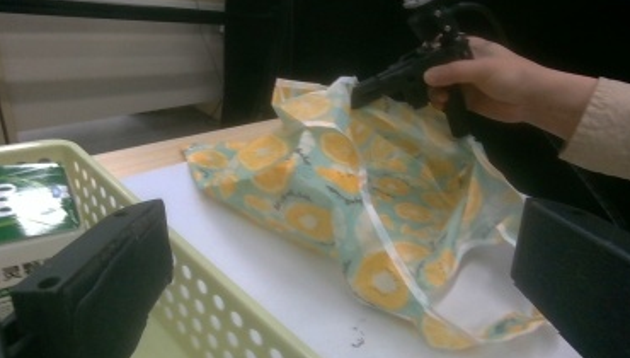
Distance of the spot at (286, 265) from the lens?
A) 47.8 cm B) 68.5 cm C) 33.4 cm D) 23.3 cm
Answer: C)
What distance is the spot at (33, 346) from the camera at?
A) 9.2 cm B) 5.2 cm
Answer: B)
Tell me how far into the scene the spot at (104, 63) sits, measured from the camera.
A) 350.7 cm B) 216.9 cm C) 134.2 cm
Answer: C)
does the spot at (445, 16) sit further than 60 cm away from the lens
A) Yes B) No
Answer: B)
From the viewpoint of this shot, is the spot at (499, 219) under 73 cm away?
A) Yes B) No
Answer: A)
